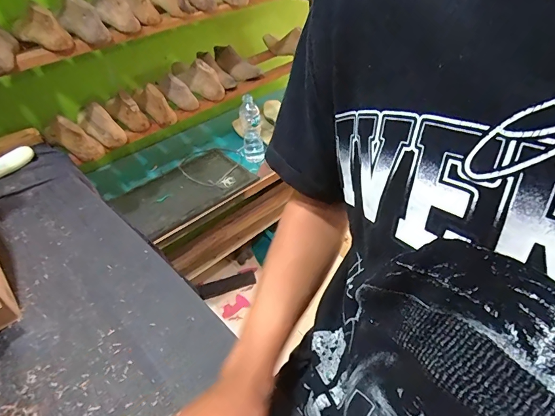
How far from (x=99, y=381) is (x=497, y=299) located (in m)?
0.466

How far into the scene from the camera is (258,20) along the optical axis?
1387 mm

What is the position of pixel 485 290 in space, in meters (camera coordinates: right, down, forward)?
(0.111, 0.044, 0.199)

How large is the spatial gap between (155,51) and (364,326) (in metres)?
1.271

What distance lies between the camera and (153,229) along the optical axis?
105.2cm

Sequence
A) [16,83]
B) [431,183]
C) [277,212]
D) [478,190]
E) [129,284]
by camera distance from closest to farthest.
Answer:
[478,190]
[431,183]
[129,284]
[16,83]
[277,212]

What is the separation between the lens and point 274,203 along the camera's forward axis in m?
1.465

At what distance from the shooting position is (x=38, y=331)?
52.5 centimetres

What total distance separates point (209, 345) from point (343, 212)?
251 mm

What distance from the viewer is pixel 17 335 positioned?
52.7 centimetres

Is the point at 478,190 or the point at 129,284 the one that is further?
the point at 129,284

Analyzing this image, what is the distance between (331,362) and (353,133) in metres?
0.219

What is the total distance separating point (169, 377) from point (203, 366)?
0.044 m

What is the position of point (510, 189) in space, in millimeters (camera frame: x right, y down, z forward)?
(106, -8, 170)

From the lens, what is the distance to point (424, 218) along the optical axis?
21.2 centimetres

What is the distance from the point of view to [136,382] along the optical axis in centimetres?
46.5

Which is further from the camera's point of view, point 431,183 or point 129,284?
point 129,284

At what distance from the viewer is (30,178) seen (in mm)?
810

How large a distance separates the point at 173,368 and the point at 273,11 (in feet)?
4.303

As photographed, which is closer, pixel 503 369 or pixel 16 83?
pixel 503 369

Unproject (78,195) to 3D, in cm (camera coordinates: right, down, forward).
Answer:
(-40.7, -2.5, 76.3)

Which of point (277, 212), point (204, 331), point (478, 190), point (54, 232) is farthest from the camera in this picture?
point (277, 212)

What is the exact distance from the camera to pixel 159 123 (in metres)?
0.984
